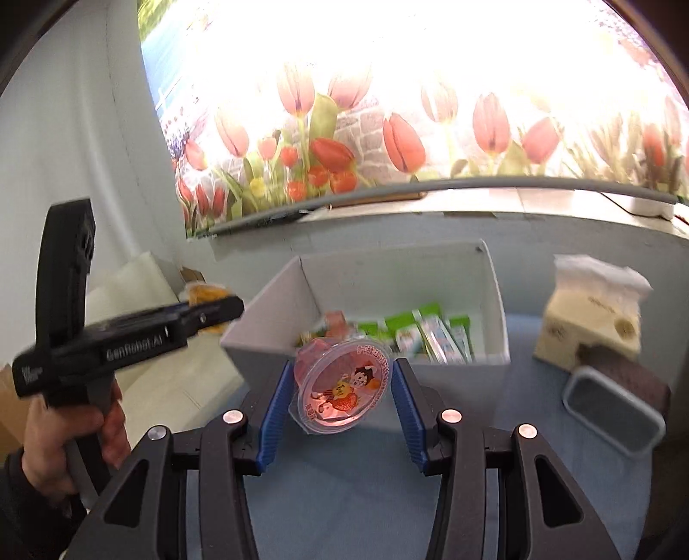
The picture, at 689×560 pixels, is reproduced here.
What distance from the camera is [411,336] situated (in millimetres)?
318

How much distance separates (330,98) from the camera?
13.84 inches

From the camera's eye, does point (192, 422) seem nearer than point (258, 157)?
No

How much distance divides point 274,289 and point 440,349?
0.238 metres

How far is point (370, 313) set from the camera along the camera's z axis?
0.432m

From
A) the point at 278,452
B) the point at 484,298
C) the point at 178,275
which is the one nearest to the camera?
the point at 278,452

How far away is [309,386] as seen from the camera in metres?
0.113

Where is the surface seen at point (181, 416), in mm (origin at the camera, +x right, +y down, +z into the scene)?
(-510, 383, 682)

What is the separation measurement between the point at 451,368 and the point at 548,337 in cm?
17.5

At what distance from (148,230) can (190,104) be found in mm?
845

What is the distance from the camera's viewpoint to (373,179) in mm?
419

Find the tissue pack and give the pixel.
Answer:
(592, 312)

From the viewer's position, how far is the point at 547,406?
208 mm

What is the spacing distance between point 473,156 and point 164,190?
1.105 metres

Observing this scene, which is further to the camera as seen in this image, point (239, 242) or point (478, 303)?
point (239, 242)

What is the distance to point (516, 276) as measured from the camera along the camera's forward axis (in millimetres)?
391

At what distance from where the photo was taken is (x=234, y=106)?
1.392 feet

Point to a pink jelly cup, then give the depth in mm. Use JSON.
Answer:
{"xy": [342, 390], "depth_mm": 112}

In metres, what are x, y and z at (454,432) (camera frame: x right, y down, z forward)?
(0.037, 0.043, 0.071)
